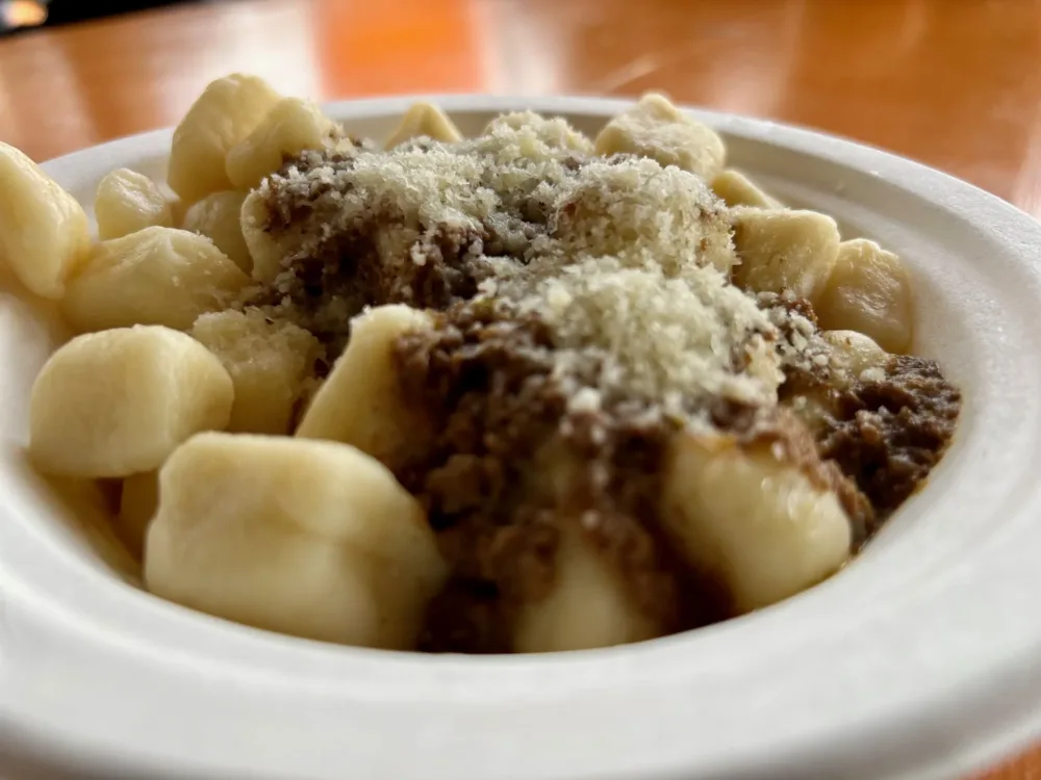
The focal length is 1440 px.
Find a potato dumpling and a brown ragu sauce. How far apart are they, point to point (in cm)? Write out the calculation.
Potato dumpling: pixel (293, 540), depth ≈ 13.1 cm
Brown ragu sauce: pixel (577, 362), depth ≈ 13.7 cm
Gap in the image plane ≈ 3.1 cm
Depth gap = 13.7 - 13.1 = 0.6 cm
Total distance = √(gap in the image plane² + depth gap²) = √(3.1² + 0.6²) = 3.2 cm
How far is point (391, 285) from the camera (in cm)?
16.3
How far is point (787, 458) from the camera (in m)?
0.13
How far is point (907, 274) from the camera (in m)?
0.18
